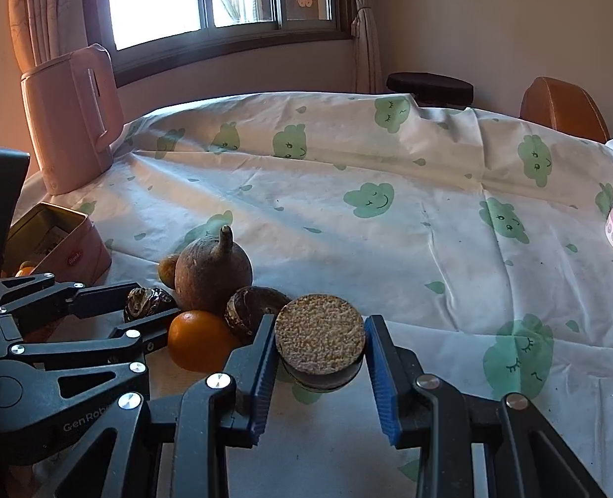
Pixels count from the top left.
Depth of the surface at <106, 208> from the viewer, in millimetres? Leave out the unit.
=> 300
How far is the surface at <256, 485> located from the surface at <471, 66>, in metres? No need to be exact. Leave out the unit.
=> 2.47
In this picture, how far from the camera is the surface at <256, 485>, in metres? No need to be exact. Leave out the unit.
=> 0.10
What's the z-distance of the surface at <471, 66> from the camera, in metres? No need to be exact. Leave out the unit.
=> 1.69
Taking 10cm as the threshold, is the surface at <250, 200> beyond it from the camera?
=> yes
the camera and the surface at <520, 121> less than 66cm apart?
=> yes
